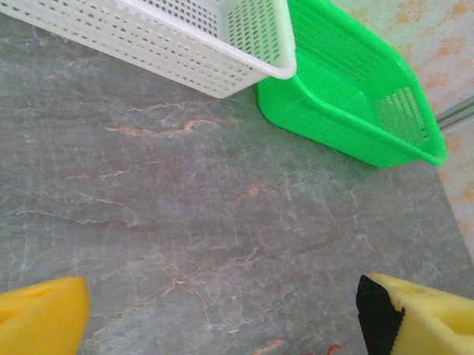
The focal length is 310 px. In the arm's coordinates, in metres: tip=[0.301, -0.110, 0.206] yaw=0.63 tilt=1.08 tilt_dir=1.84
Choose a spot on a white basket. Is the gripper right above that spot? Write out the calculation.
White basket: at (186, 47)
Where the gripper would land: (81, 327)
Offset right in the picture ~ 0.031 m
Offset up in the picture ~ 0.250 m
Picture right, in the arm's axes = (cos(yaw), sin(yaw)) = (cos(0.63), sin(0.63)) = (0.808, 0.589)
Picture up, in the arm's axes = (-sin(yaw), cos(yaw)) = (-0.589, 0.808)
Move = offset right * picture right + offset up * picture up = 0.031 * (0.808, 0.589) + 0.250 * (-0.589, 0.808) = (-0.122, 0.220) m
New position = tip + move = (0.301, -0.110) + (-0.122, 0.220) = (0.179, 0.110) m
Distance to move = sqrt((-0.122)**2 + 0.220**2) = 0.252 m
Lined up (within 0.02 m)? 0.252 >= 0.02, so no
